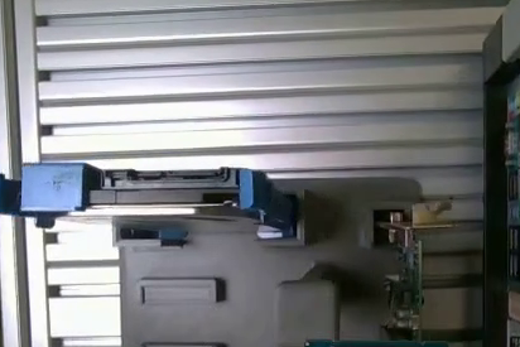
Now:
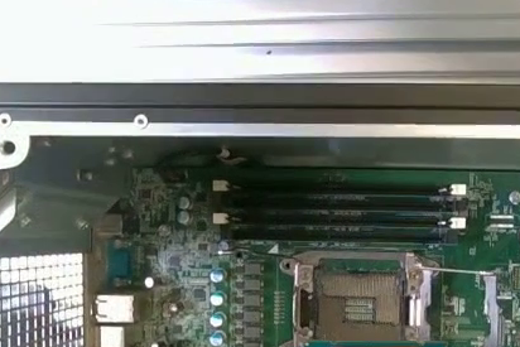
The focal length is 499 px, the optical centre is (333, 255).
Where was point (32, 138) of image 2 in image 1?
out of view
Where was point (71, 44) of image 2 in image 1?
out of view
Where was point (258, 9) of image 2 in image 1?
out of view
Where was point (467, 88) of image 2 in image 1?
out of view
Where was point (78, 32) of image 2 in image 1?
out of view
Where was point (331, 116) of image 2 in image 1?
out of view
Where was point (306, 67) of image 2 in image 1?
out of view
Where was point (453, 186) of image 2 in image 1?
out of view
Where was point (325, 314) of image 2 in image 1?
out of view
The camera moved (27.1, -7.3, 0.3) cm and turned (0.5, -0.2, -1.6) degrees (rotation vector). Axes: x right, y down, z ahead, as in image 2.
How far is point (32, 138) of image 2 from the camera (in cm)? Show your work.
Match in image 1: out of view, so can't triangulate
Estimated depth: about 18.1 cm
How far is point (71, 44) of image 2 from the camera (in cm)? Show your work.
Match in image 1: out of view, so can't triangulate
Estimated depth: about 17.2 cm
